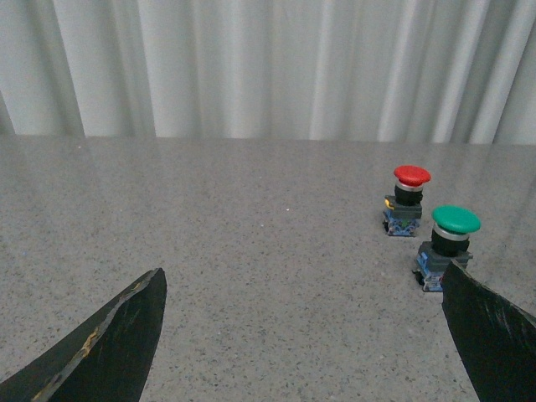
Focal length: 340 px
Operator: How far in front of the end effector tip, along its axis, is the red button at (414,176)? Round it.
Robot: around 0.24m
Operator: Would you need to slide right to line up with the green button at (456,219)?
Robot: yes
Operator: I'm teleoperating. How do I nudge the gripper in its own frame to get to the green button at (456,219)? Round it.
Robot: right: 0.15m, then down: 0.08m, then forward: 0.16m
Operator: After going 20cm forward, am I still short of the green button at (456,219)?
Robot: no
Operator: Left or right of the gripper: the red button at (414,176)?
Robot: right
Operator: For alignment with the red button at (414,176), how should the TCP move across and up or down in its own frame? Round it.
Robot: right: 0.15m, then down: 0.08m
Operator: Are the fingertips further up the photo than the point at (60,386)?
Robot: yes
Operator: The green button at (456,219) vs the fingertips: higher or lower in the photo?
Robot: higher
